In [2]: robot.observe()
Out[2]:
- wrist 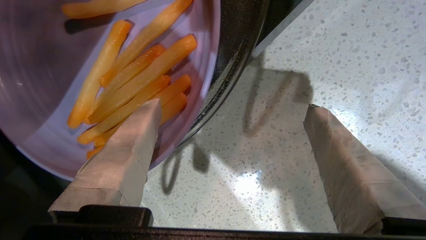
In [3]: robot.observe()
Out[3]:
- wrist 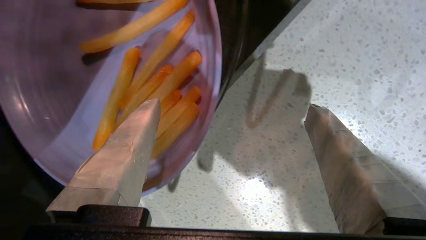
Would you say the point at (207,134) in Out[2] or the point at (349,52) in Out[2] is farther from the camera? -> point at (207,134) in Out[2]
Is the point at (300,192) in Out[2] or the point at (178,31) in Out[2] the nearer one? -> point at (178,31) in Out[2]
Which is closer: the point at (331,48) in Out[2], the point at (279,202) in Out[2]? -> point at (331,48) in Out[2]
